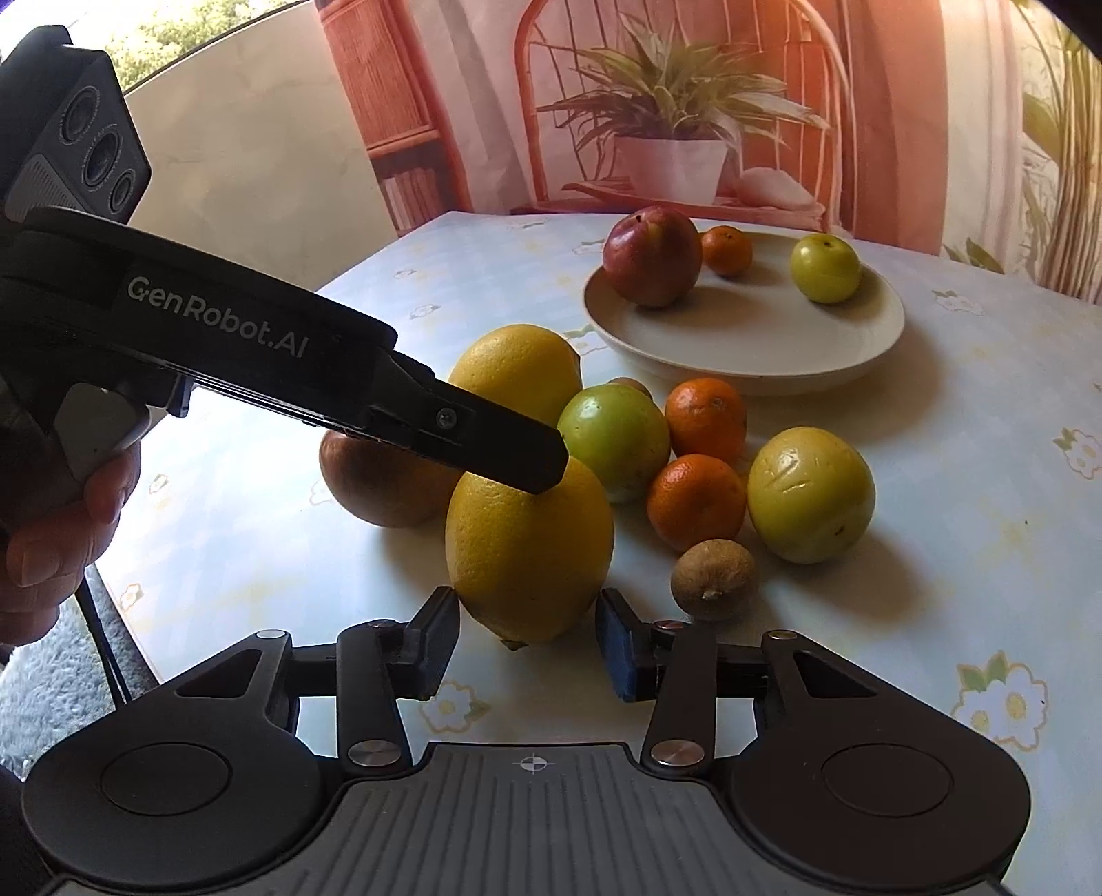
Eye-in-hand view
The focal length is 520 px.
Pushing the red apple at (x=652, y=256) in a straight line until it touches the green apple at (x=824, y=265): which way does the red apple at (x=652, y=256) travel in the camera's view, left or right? right
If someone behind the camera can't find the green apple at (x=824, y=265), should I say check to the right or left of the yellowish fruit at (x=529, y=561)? right
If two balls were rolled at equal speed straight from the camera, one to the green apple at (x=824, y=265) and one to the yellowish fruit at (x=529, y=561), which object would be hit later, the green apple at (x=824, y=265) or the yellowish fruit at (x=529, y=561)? the green apple
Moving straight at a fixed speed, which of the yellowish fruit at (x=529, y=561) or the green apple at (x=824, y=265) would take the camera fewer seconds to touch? the yellowish fruit
